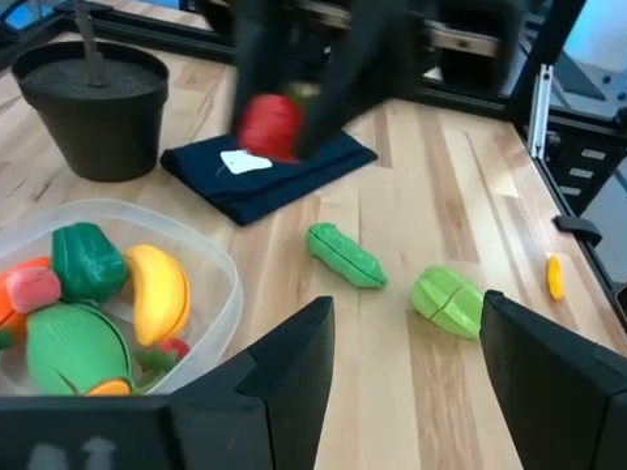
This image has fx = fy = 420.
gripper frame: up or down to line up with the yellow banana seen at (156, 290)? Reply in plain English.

Go down.

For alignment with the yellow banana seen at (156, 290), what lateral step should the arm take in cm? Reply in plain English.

It's 15.9 centimetres to the left.

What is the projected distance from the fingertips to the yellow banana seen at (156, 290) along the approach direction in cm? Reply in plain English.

17.0 centimetres in the pointing direction.

